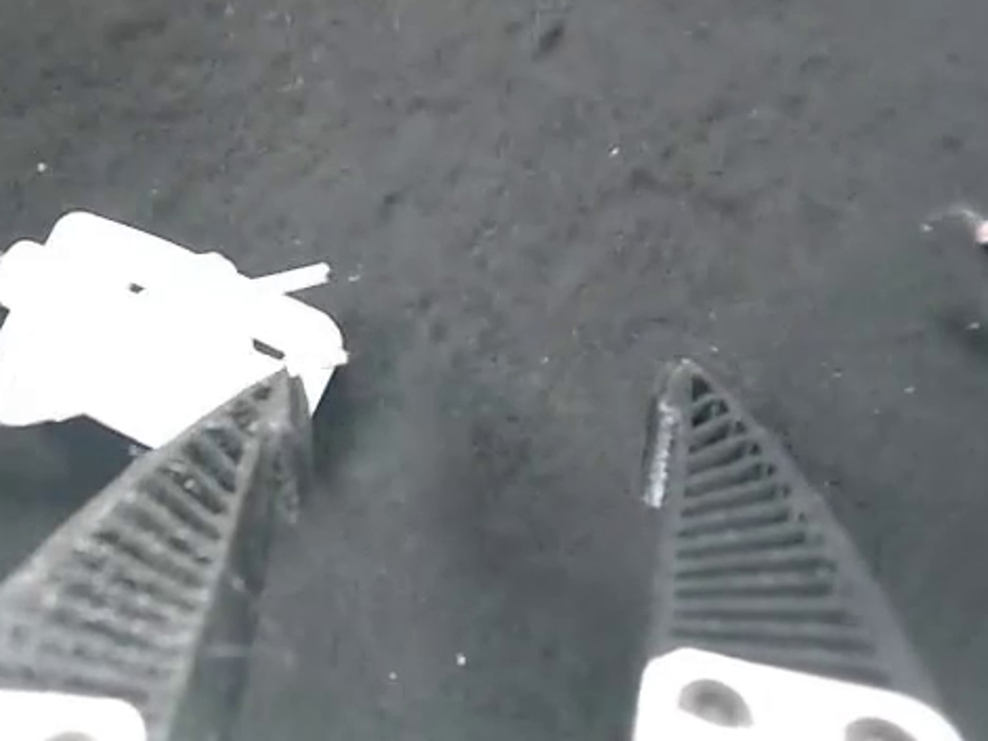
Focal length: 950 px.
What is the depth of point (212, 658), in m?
0.090
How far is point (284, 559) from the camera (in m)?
0.160
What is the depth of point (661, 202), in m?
0.174
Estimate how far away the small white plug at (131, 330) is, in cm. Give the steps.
Physical size ≈ 5.6 cm
Edge pixels: (7, 313), (345, 362)
Apparent size = √((345 - 7)² + (362 - 313)²) = 342 px
Distance from the camera = focal length · physical size / apparent size = 950 · 5.6 / 342 = 15.6 cm
